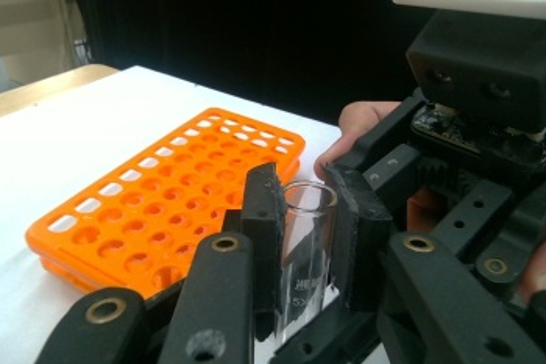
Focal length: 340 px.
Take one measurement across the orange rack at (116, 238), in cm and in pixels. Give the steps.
Real span ≈ 24.2 cm
Edges: (64, 279), (285, 132)
Span in pixels = sqrt((285 - 64)^2 + (279 - 132)^2) = 265 px
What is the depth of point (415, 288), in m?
0.060
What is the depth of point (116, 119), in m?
0.444
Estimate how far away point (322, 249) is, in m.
0.086
